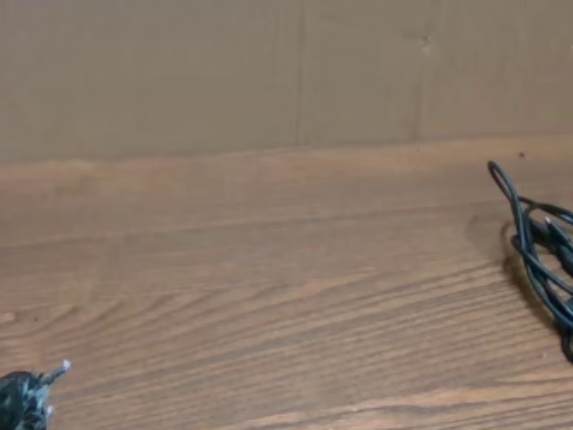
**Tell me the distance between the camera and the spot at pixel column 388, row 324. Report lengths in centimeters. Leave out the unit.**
37.6

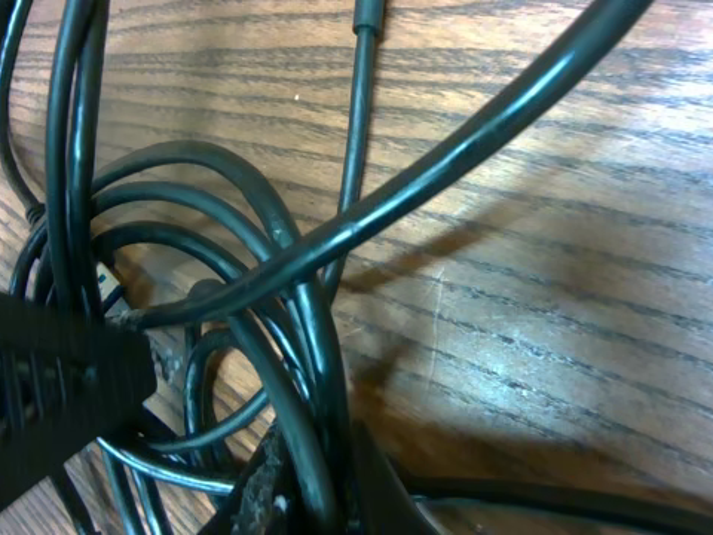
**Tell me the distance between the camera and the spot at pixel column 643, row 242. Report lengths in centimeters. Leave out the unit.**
8.6

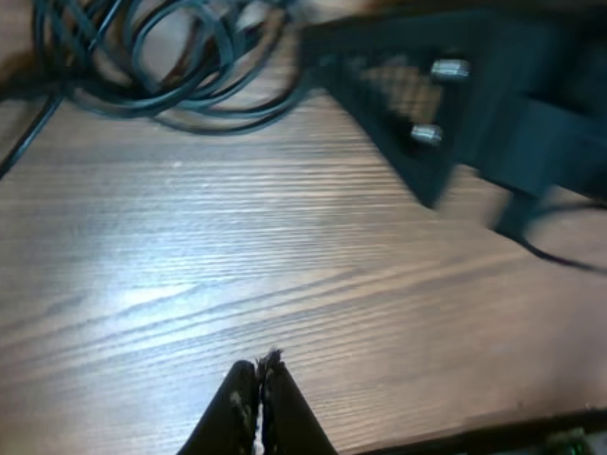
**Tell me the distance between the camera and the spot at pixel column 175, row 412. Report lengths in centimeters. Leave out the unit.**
32.2

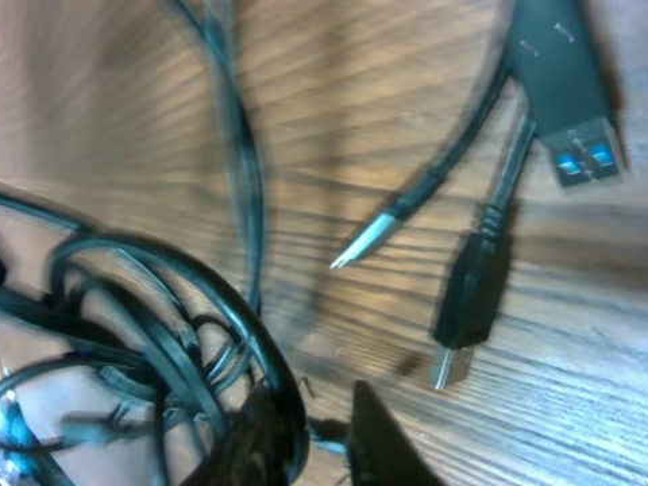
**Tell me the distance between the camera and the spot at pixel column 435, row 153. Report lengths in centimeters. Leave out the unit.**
11.4

